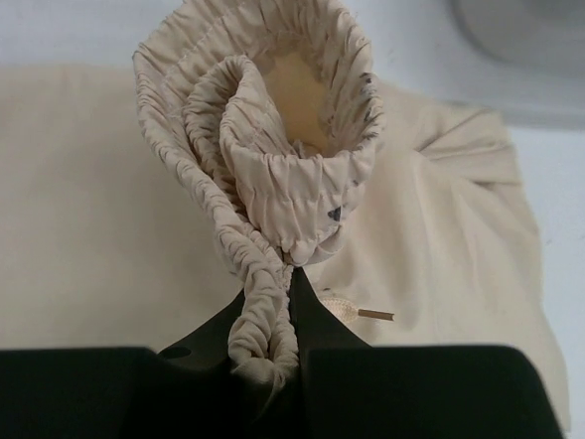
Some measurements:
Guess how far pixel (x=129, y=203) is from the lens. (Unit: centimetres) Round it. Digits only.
26
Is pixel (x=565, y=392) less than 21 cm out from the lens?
No
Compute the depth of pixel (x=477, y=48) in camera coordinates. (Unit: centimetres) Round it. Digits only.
33
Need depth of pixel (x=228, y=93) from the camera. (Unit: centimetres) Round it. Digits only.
14
